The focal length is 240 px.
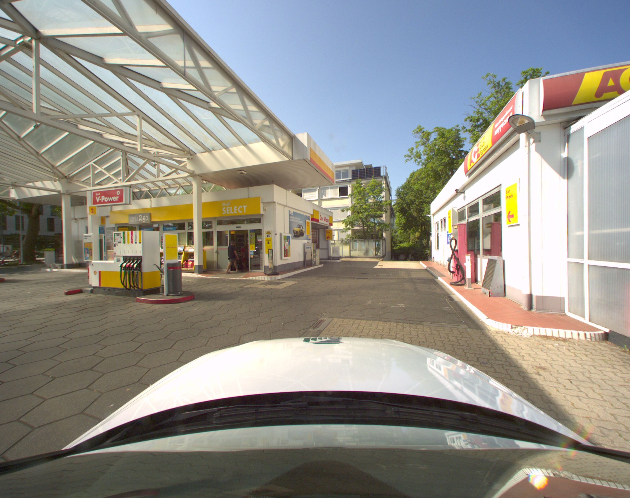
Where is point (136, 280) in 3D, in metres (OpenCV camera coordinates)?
(-5.33, 0.93, 6.85)

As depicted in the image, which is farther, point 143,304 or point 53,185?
point 53,185

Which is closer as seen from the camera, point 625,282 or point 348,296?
point 625,282

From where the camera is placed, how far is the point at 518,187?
4.78 meters

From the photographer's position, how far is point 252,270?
1189 cm

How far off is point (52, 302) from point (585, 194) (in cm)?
1216

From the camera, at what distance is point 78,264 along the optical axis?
16290 millimetres

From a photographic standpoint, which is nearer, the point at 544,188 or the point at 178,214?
the point at 544,188

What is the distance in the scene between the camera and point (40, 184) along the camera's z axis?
1579 centimetres

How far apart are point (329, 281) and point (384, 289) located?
2.72 metres

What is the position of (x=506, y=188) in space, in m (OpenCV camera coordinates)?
(4.39, -1.37, 5.52)

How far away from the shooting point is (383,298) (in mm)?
6348

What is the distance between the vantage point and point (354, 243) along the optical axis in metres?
28.6

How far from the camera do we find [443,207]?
45.6 feet

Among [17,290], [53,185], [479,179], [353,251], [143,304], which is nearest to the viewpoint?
[143,304]

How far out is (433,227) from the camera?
17.8m

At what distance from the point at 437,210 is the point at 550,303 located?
12.5 m

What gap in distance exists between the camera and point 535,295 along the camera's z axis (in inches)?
182

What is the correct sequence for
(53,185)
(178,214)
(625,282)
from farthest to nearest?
(53,185)
(178,214)
(625,282)

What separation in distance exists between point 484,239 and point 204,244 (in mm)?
13039

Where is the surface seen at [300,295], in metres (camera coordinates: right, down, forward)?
(-0.56, 1.39, 7.02)

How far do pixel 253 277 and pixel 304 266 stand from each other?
14.2 ft

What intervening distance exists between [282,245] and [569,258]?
10117 mm
